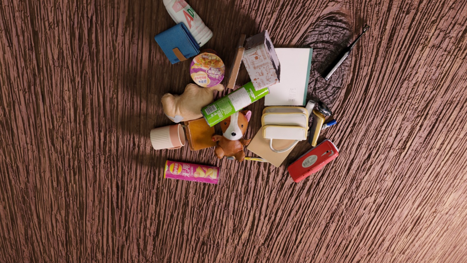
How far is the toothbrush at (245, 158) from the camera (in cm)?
131.4
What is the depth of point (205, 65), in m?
1.024
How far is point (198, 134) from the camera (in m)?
1.212
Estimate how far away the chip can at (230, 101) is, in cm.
112.0
